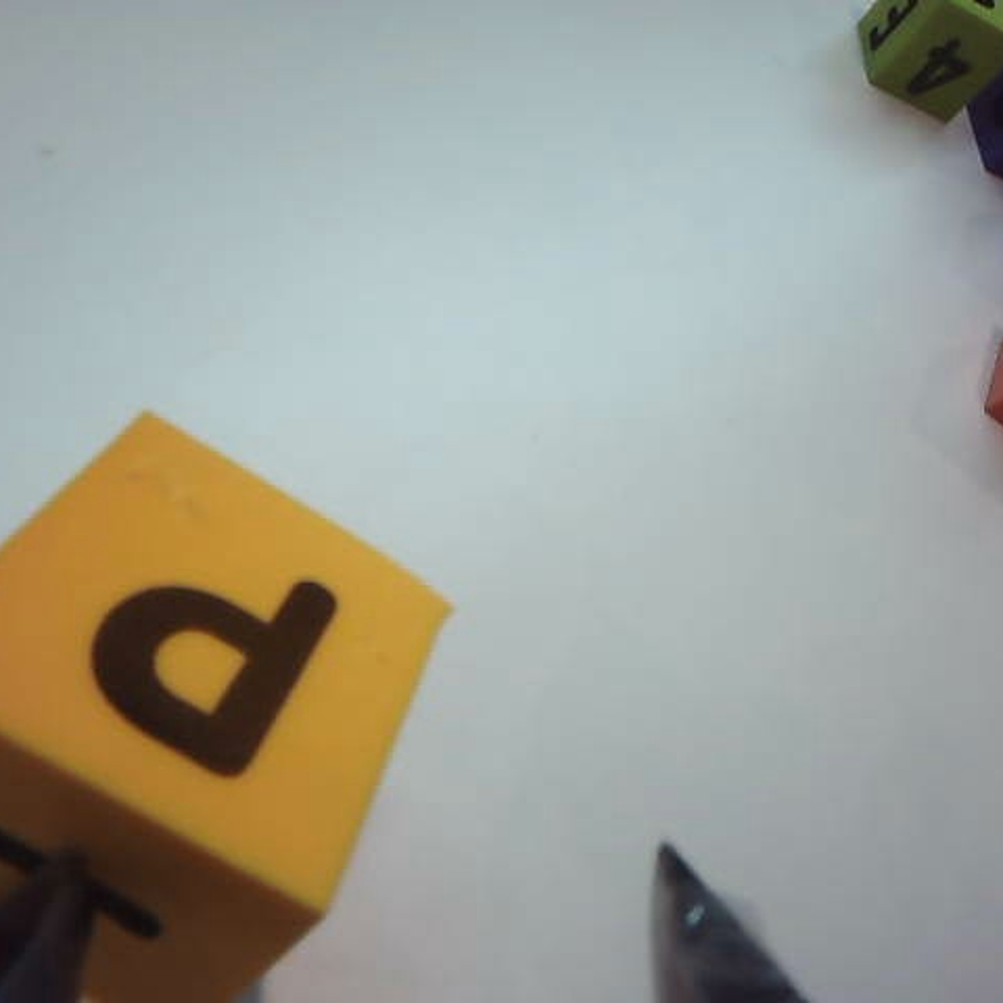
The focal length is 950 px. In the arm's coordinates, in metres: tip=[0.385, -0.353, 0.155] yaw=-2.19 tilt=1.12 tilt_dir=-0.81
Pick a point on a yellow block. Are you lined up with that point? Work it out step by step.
Yellow block: at (166, 684)
Where the gripper would land if it went straight down: (335, 906)
Offset right in the picture ≈ -0.022 m
Offset up in the picture ≈ 0.022 m
Picture right, in the arm's axes = (cos(yaw), sin(yaw)) = (cos(-2.19), sin(-2.19)) = (-0.580, -0.814)
Picture up, in the arm's axes = (-sin(yaw), cos(yaw)) = (0.814, -0.580)
Move = offset right × picture right + offset up × picture up = -0.022 × (-0.580, -0.814) + 0.022 × (0.814, -0.580) = (0.031, 0.005) m
Goal = tip + move = (0.385, -0.353) + (0.031, 0.005) = (0.416, -0.348) m
Distance to move = √(0.031² + 0.005²) = 0.031 m
Lined up (within 0.02 m)? 0.031 ≥ 0.02, so no
